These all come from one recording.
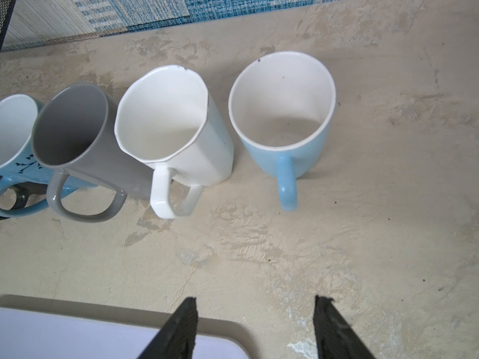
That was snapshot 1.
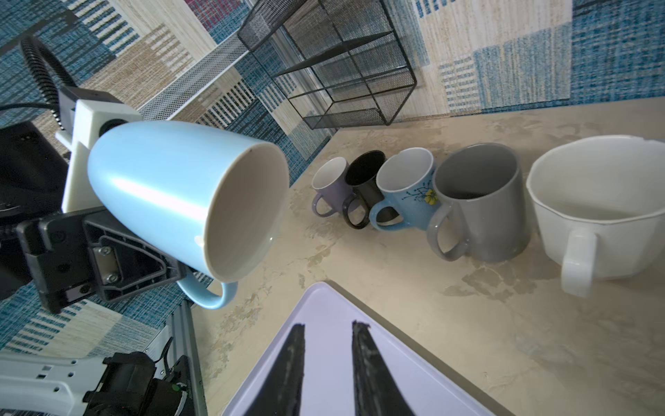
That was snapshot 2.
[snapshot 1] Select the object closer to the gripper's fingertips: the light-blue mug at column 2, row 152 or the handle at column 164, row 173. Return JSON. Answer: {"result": "handle"}
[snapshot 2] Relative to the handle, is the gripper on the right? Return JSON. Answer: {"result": true}
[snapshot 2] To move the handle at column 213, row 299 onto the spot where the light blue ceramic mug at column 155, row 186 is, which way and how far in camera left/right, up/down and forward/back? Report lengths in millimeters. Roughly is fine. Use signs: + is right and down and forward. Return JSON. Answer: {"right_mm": -5, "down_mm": -71, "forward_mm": -49}
